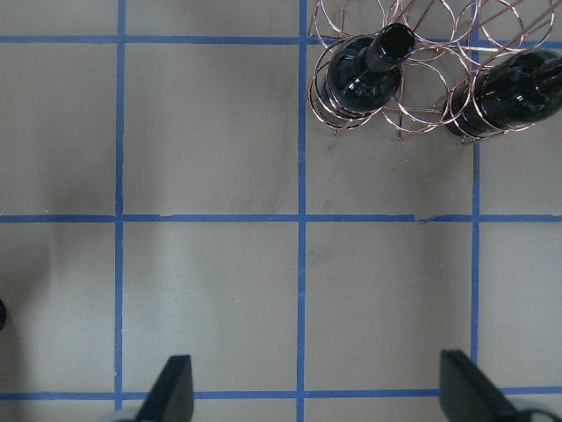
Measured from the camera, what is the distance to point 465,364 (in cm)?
13.1

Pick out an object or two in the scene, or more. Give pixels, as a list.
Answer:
- copper wire basket (421, 109)

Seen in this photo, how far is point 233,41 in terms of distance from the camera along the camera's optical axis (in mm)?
540

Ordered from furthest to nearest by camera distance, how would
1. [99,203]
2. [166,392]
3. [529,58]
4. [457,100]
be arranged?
1. [99,203]
2. [457,100]
3. [529,58]
4. [166,392]

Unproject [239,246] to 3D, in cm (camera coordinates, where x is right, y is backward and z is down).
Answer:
(-6.3, -54.4, 5.1)

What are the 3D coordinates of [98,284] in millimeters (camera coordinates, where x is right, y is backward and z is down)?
(-250, -540, 101)

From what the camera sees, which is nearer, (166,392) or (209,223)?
(166,392)

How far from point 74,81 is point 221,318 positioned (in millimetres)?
371

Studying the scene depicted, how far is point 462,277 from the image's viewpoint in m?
0.552

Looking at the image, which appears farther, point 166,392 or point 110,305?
point 110,305

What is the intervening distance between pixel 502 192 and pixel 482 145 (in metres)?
0.069

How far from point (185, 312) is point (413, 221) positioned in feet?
1.082

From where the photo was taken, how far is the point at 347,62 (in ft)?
1.223

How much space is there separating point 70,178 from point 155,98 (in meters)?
0.155

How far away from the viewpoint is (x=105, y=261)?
1.772 ft

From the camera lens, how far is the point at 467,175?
550 millimetres

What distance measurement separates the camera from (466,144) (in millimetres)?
545

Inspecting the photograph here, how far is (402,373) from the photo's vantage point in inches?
21.71
